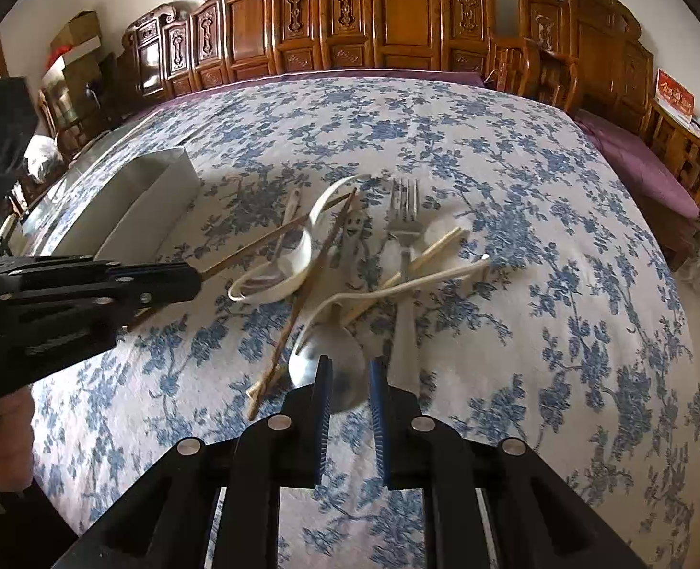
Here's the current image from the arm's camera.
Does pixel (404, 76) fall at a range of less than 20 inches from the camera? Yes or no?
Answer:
no
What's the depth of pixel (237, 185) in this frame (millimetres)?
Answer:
approximately 292 millimetres
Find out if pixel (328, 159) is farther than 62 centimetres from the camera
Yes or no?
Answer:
no
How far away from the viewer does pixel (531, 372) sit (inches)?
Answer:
approximately 6.0 inches
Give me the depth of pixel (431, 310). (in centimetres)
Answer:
approximately 18.6 centimetres
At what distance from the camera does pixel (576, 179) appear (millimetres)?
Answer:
approximately 271 millimetres
